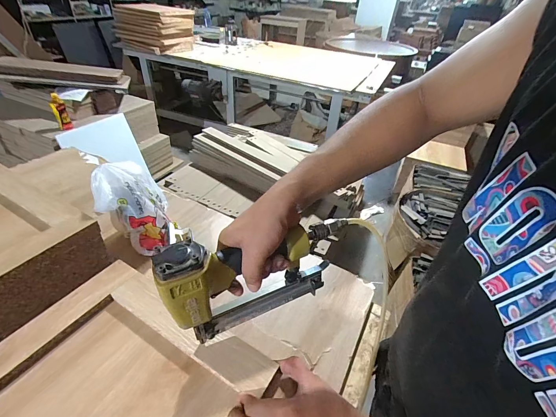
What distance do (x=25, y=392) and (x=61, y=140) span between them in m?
1.555

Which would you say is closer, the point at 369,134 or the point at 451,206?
the point at 369,134

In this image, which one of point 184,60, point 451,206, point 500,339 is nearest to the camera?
point 500,339

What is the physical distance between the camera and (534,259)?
0.709 feet

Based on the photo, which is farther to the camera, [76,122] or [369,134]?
[76,122]

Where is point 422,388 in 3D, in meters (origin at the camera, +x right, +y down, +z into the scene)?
(0.173, 0.216, 0.351)

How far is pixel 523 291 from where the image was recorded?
0.753 ft

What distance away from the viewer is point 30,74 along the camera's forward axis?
1552 millimetres

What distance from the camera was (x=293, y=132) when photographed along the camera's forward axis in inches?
100.50

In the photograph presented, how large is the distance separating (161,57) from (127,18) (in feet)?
1.071

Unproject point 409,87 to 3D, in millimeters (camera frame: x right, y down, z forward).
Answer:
(179, -164, 395)

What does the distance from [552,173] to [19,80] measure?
2.228 meters

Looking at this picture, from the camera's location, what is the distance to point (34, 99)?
1803 mm

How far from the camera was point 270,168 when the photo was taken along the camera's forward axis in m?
1.559

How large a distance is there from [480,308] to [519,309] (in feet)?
0.132

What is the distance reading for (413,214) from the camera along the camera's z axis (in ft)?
4.908

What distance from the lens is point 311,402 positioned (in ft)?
1.146

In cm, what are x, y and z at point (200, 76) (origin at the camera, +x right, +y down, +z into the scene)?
(-68.6, -117.5, 259.0)

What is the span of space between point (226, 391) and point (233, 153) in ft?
4.575

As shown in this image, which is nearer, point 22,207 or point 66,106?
point 22,207

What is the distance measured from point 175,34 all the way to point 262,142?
126.2 centimetres

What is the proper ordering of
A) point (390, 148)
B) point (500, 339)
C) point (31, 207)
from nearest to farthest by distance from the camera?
point (500, 339) → point (390, 148) → point (31, 207)

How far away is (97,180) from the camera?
2.111 feet
